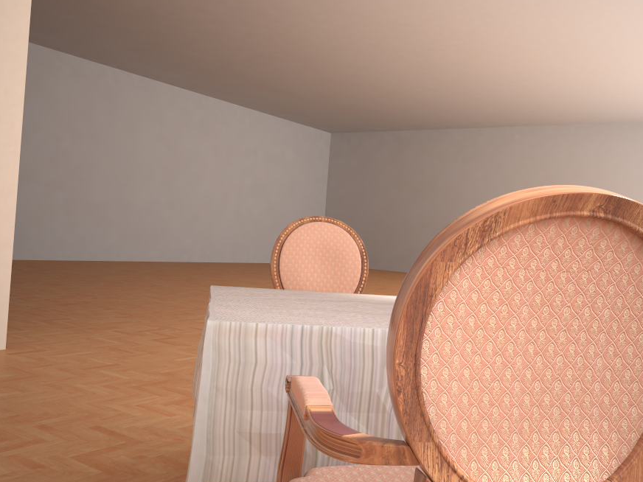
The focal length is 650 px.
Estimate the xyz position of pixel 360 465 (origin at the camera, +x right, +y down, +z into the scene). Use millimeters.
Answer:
(74, 419, 1223)

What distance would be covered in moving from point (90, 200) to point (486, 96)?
8394 millimetres

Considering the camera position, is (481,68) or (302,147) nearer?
(481,68)

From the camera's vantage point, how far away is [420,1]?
8.47 meters

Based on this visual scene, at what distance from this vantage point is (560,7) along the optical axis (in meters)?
8.27

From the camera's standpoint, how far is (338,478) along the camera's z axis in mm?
1146

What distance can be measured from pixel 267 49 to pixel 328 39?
1375 mm

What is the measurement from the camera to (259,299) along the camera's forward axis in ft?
5.54

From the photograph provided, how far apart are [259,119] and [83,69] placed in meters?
5.26

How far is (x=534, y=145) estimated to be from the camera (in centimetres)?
1626

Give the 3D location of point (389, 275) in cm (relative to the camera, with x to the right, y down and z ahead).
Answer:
(169, 85, 1619)

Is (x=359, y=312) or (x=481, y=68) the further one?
(x=481, y=68)

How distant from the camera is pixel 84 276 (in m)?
9.81

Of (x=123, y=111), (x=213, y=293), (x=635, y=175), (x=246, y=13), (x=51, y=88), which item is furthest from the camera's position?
(x=635, y=175)

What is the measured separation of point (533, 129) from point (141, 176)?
9.57m

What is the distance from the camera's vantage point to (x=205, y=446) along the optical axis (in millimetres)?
1223

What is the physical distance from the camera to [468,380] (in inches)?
30.0

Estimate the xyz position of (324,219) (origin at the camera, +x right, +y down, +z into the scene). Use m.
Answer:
(0.01, -0.08, 2.59)

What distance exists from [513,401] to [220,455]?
0.67 metres

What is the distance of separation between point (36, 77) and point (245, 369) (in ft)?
41.3

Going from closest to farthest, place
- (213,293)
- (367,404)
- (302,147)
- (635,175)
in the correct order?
1. (367,404)
2. (213,293)
3. (635,175)
4. (302,147)

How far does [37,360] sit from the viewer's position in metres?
3.91

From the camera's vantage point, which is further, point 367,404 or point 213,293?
point 213,293
